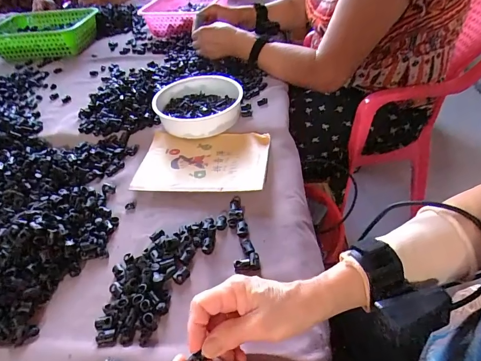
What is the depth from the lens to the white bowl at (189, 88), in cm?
62.4
